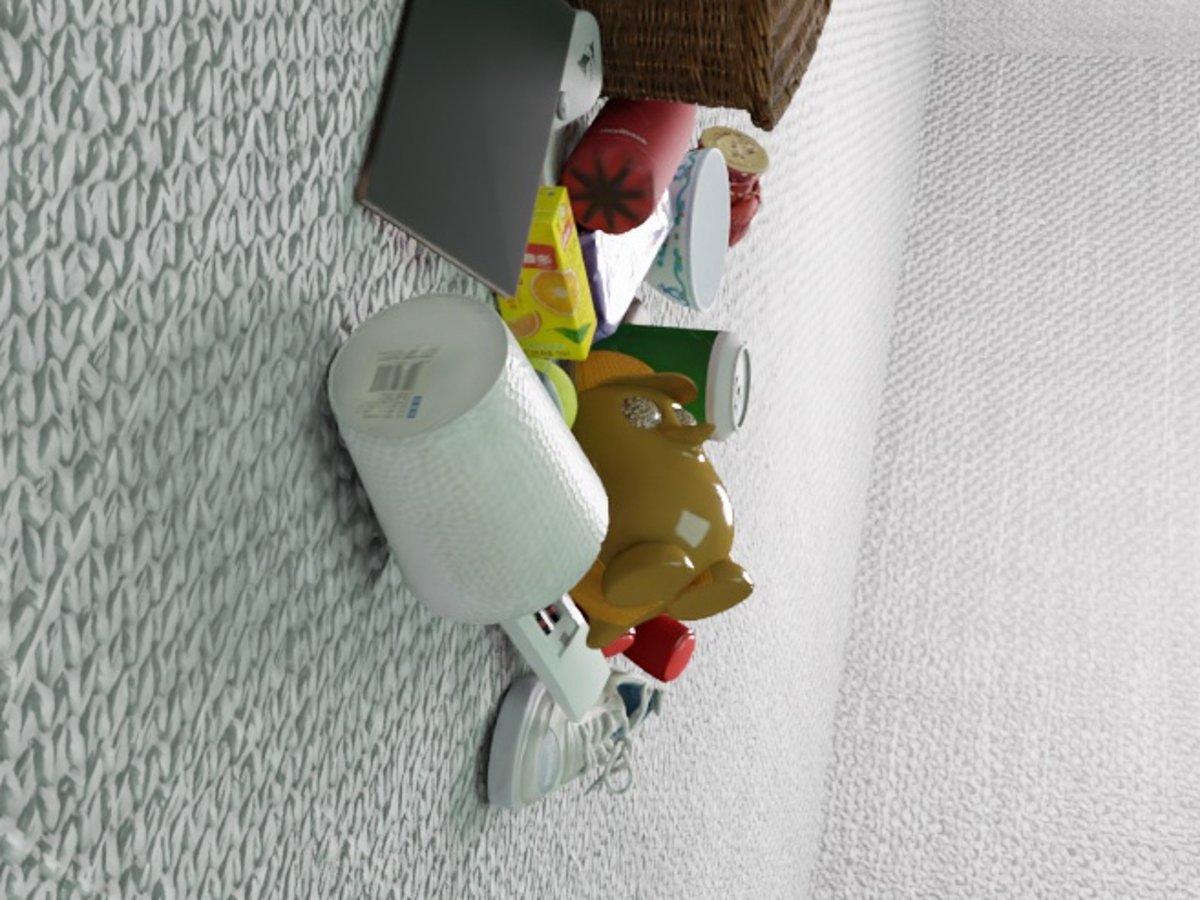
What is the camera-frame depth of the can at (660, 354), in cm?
133.5
